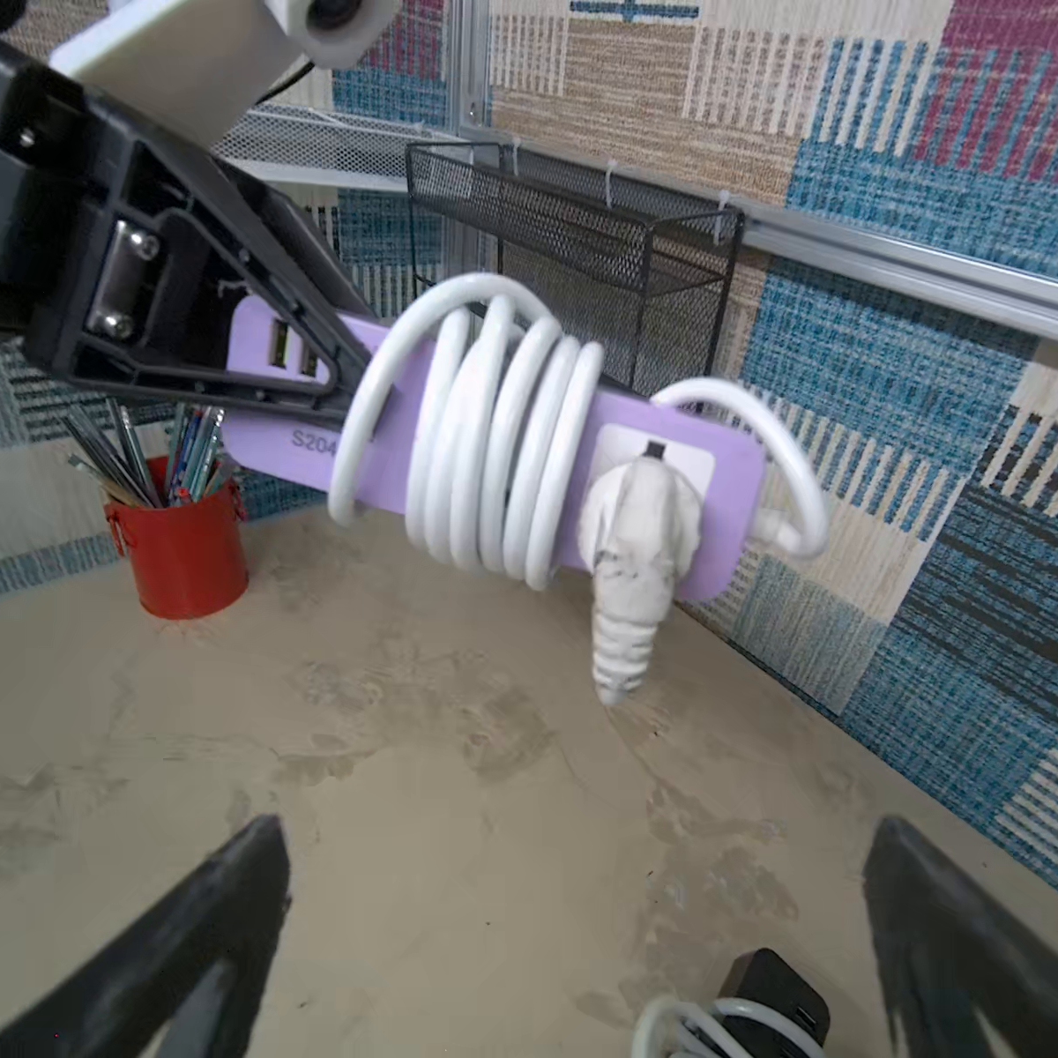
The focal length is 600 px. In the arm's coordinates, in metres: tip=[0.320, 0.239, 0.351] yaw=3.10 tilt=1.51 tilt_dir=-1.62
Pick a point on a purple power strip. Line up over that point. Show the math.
Purple power strip: at (736, 473)
Going straight down, the gripper lands: below the image
Error right in the image ≈ 0.039 m
Error up in the image ≈ 0.095 m
Image right, in the arm's axes = (cos(yaw), sin(yaw)) = (cos(3.10), sin(3.10)) = (-0.999, 0.042)
Image up, in the arm's axes = (-sin(yaw), cos(yaw)) = (-0.042, -0.999)
Move = error right × image right + error up × image up = 0.039 × (-0.999, 0.042) + 0.095 × (-0.042, -0.999) = (-0.043, -0.093) m
Goal = tip + move = (0.320, 0.239) + (-0.043, -0.093) = (0.277, 0.146) m
Distance to move = √((-0.043)² + (-0.093)²) = 0.102 m
Lined up before the move (within 0.02 m)? 0.102 ≥ 0.02, so no
